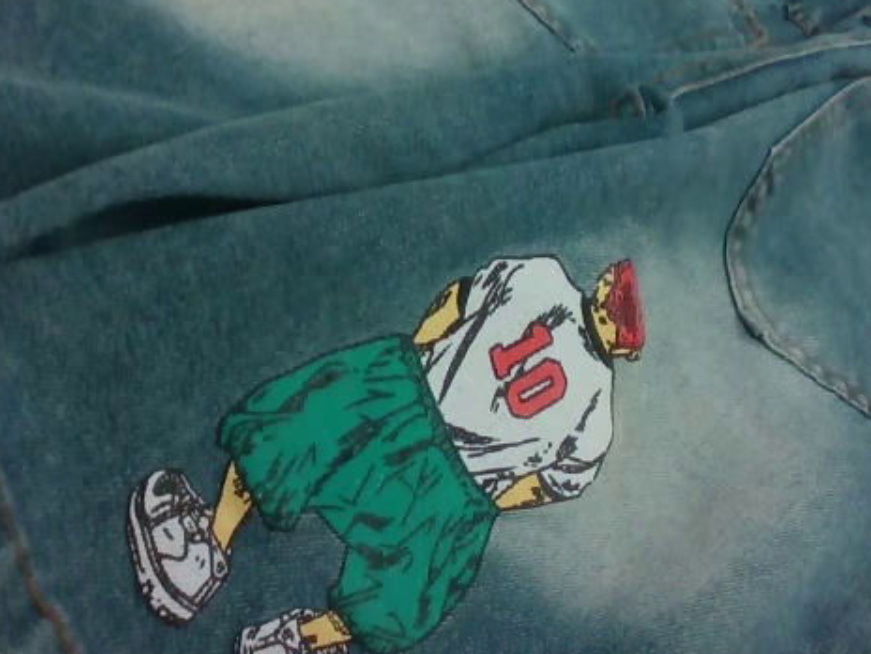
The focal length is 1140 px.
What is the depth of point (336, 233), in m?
0.24
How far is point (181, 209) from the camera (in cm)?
22.2
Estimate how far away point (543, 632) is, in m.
0.24
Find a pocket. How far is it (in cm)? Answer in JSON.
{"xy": [862, 279], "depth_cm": 38.4}
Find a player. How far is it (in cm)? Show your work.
Location: (412, 476)
Opposite edges: (343, 348), (469, 583)
Size in the image = √((469 − 343)² + (583 − 348)²) = 267 px
True size ≈ 5.6 cm
Distance = focal length × true size / size in the image = 1140 × 5.6 / 267 = 23.9 cm
